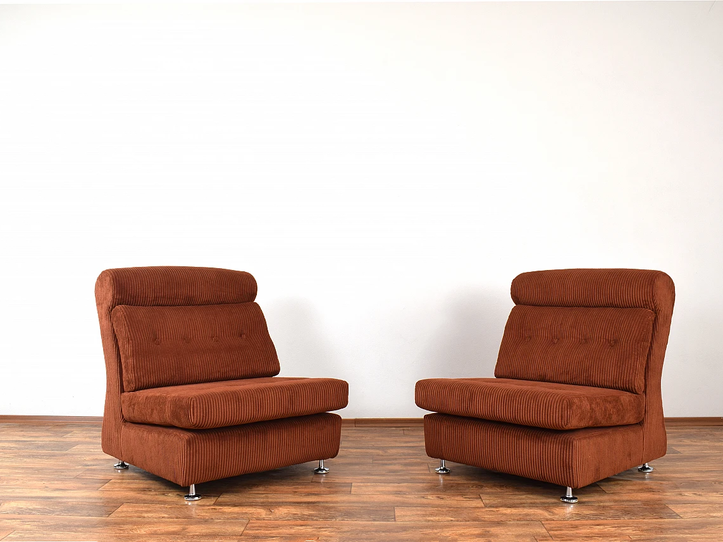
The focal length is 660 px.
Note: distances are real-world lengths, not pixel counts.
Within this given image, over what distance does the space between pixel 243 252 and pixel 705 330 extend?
10.7 ft

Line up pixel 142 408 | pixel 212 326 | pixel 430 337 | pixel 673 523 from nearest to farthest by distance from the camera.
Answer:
1. pixel 673 523
2. pixel 142 408
3. pixel 212 326
4. pixel 430 337

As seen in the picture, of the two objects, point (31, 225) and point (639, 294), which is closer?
point (639, 294)

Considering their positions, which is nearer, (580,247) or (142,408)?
(142,408)

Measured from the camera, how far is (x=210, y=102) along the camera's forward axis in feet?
15.4

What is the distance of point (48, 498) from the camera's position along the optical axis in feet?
9.47

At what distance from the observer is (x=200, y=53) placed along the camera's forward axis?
4.72 metres

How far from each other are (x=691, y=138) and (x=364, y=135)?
231 cm

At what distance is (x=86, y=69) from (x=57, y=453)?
2663 mm

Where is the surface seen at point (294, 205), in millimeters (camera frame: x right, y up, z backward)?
(-469, 457, -4671)

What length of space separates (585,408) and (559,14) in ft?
10.1

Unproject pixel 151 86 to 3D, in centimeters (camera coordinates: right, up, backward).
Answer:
(-148, 130, -473)

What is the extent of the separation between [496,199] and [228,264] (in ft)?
6.35

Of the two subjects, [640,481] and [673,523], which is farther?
[640,481]

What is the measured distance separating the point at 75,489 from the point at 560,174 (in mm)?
3549

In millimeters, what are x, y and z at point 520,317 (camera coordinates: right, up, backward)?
(886, -260, -3674)

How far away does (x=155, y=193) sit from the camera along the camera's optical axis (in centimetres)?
471

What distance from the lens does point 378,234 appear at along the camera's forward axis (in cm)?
465

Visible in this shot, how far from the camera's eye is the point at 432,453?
3.35 metres

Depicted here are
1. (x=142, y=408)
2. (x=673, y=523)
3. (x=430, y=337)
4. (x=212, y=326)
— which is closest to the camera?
(x=673, y=523)

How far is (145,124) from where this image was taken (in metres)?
4.72

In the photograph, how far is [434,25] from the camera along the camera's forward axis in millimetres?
4678

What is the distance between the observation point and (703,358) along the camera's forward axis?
4.57 meters
